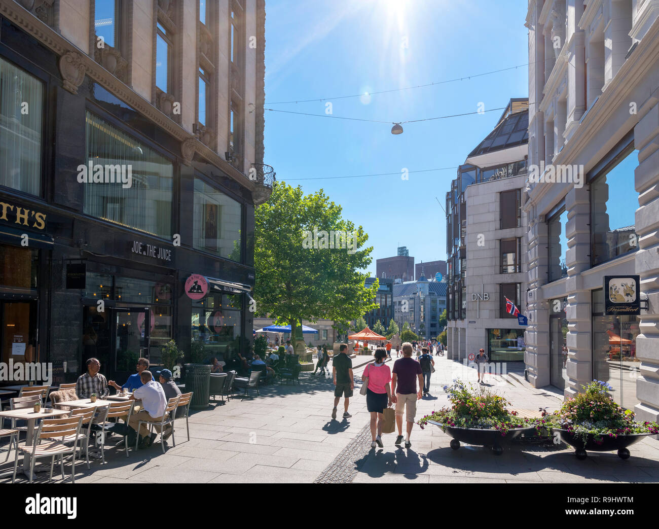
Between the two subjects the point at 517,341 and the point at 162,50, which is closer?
the point at 162,50

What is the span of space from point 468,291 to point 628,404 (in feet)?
104

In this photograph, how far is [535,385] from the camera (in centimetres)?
2169

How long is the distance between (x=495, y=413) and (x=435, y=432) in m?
2.65

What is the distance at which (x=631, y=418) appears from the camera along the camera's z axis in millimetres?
8359

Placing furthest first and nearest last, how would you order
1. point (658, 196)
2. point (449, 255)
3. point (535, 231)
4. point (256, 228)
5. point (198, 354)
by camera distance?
point (449, 255), point (256, 228), point (535, 231), point (198, 354), point (658, 196)

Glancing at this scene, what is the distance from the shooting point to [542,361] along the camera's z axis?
846 inches

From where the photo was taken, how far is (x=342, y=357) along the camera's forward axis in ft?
40.1

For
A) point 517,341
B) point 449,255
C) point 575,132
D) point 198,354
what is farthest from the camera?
point 449,255

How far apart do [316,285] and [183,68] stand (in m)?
13.8

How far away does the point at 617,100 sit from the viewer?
12258mm

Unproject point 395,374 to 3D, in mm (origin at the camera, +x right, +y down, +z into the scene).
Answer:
(1269, 2127, 9984)

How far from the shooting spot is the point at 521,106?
51406 mm

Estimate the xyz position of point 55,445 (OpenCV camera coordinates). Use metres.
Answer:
(-3.96, 2.60, 7.45)

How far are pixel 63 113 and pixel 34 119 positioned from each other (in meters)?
0.75

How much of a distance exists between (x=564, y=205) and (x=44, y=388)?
55.5 feet

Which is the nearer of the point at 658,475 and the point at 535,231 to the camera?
the point at 658,475

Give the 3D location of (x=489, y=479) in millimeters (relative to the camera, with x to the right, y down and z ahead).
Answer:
(2239, 3000, 7207)

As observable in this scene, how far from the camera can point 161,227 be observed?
17.4m

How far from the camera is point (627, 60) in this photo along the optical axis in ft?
36.3

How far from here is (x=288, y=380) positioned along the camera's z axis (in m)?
21.6
